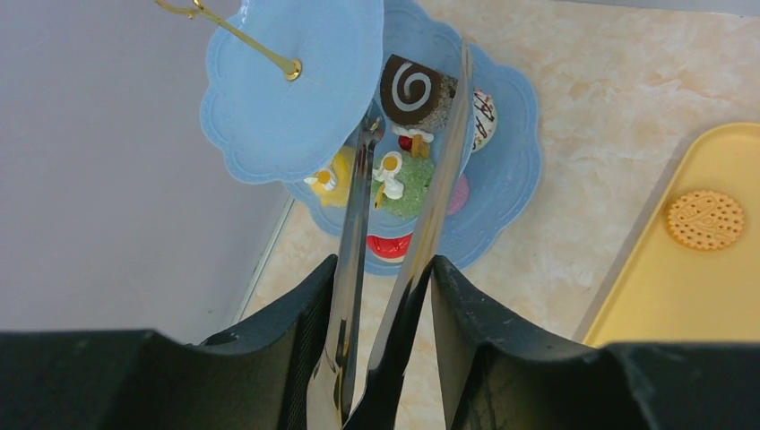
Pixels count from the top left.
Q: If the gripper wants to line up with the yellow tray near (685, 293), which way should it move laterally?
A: Right
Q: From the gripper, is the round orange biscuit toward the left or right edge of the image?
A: Right
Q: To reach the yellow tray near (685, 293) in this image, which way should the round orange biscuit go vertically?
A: Down
